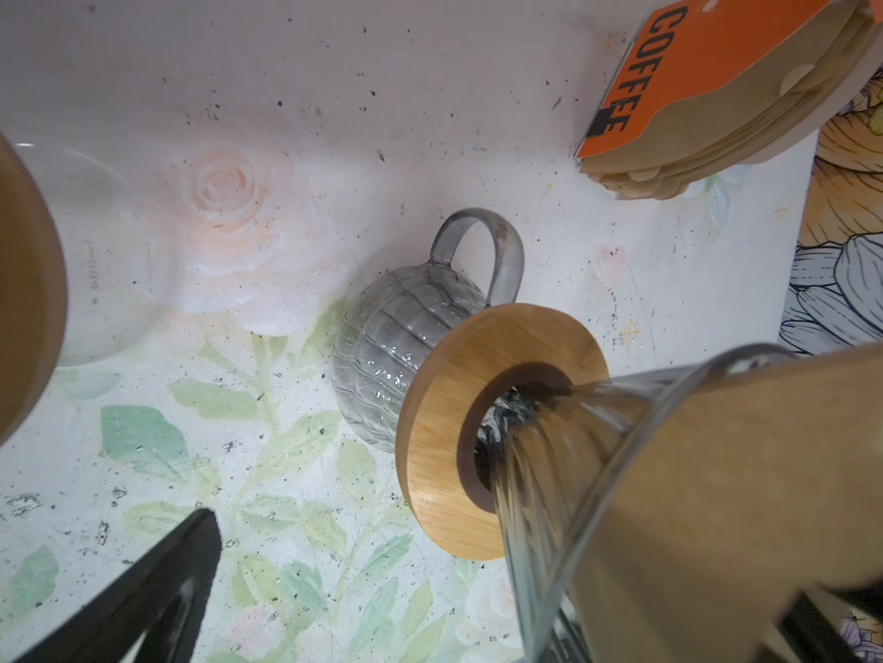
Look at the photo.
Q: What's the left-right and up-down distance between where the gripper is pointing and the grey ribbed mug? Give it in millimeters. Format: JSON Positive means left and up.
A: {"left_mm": -12, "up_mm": 12}
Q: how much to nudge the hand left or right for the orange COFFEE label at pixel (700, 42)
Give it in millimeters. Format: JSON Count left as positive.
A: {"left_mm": -182}
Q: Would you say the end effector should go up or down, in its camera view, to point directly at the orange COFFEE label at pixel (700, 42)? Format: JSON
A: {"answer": "up"}
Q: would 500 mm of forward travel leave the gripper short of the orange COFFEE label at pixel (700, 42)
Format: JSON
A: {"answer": false}
